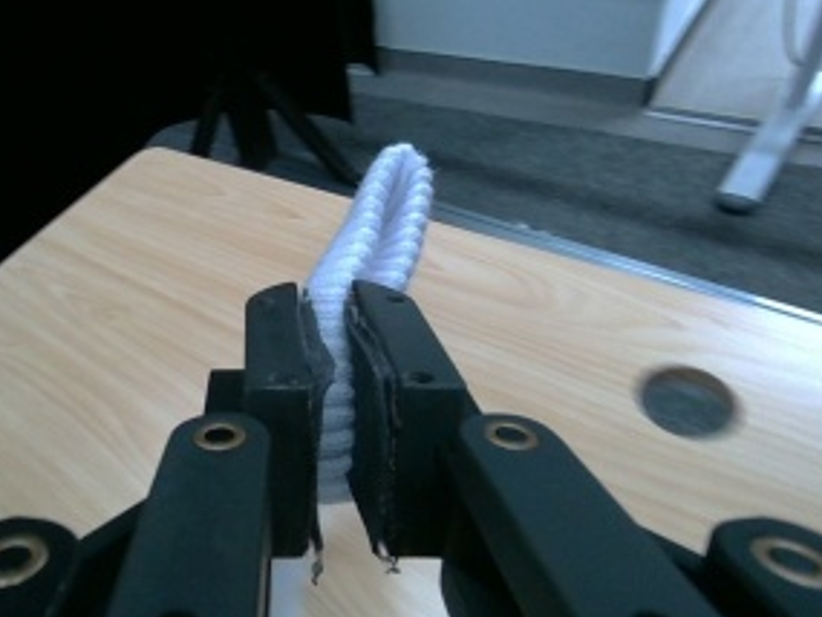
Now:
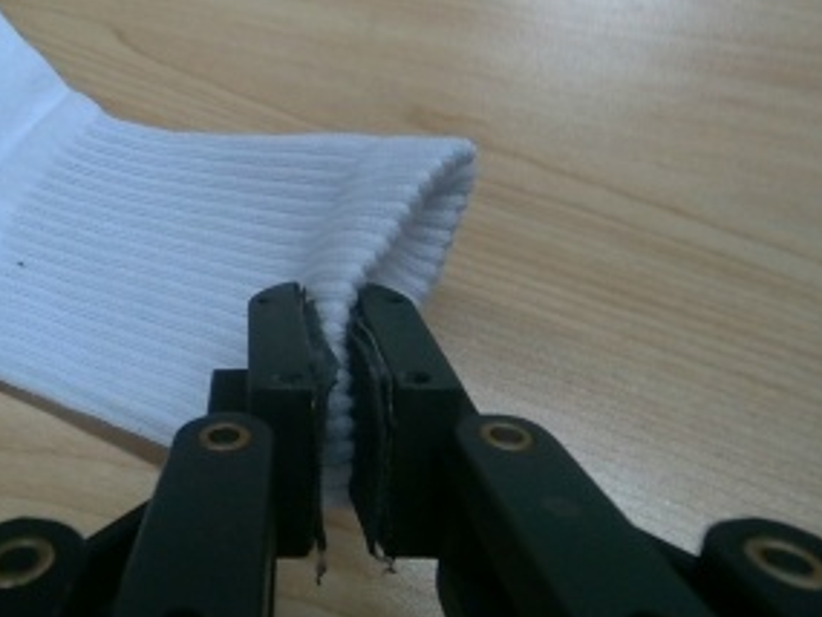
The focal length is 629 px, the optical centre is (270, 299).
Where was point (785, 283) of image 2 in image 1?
out of view
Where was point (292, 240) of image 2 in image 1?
out of view
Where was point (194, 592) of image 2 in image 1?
on the gripper
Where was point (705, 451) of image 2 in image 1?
out of view
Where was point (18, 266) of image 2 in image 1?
out of view
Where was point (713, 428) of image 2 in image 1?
out of view
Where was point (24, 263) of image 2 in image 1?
out of view
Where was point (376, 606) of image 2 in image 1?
out of view
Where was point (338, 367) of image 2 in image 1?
moved
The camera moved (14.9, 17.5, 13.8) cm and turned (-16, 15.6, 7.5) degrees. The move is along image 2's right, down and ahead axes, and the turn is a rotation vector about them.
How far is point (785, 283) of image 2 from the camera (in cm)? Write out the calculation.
In image 1: out of view, so can't triangulate
Depth by eye ≈ 13.7 cm
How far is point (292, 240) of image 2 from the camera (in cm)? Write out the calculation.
In image 1: out of view, so can't triangulate
Depth by eye ≈ 12.6 cm
